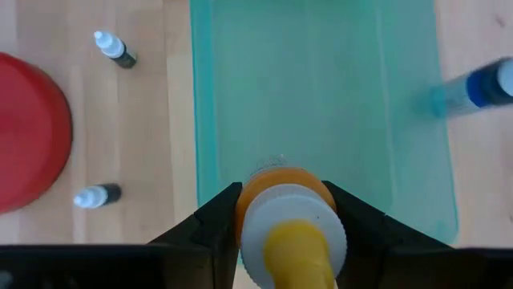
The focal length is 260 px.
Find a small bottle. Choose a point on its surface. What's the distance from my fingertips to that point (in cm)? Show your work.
Where the fingertips would meet: pixel (283, 192), depth ≈ 11.0 cm
Small bottle: pixel (109, 43), depth ≈ 21.2 cm
Forward = object depth - fingertip depth = 21.2 - 11.0 = 10.2 cm
Right of the fingertips ≈ -13.3 cm
Down from the fingertips ≈ -10.4 cm
Total distance = √(forward² + right² + down²) = √(10.2² + (-13.3)² + (-10.4)²) = 19.7 cm
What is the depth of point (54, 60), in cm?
24.7
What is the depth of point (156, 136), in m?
0.246
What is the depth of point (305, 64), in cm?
25.8
